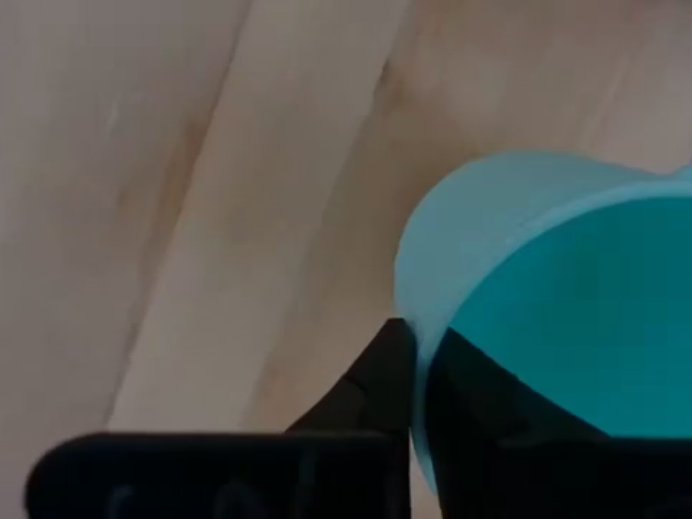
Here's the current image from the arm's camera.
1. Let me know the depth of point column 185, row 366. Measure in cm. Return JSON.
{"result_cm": 18.2}
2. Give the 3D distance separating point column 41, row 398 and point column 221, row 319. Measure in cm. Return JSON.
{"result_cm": 6.8}
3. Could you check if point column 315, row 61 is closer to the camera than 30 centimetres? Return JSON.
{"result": true}
